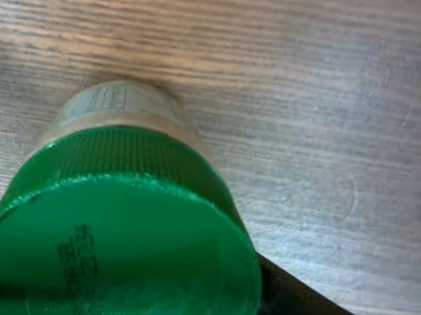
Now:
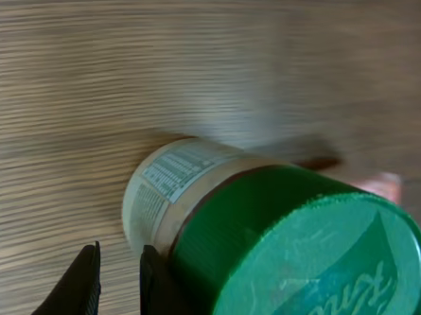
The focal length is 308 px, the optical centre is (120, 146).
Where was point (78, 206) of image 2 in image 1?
[297, 38]
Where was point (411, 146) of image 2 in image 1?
out of view
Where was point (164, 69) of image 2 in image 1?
out of view
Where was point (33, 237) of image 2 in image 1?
[235, 58]
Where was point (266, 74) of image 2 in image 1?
out of view
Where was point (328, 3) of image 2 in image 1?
out of view
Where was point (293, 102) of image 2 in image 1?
out of view
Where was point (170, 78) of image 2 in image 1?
out of view
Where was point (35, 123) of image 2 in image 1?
out of view
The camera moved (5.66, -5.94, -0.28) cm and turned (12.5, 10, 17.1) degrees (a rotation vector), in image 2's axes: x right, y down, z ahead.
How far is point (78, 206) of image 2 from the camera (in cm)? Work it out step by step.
Same point in image 1: (297, 38)
Lens distortion: small
Without the rotation = (297, 38) rotated by (-12.5, -10, -17.1) degrees = (199, 80)
Parallax in y = 80 − 206 = -126 px
Pixels from centre = 80 − 146 = -66 px
Depth = (focal length × move down − pixels from centre × move ahead) / parallax = (308 × (-5.94) − (-66) × (-0.28)) / (-126) = (-1829.52 − 18.48) / (-126) = -1848 / (-126) = 14.7 cm
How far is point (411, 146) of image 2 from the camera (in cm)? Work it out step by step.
Same point in image 1: out of view, so can't triangulate
Depth ≈ 18.4 cm
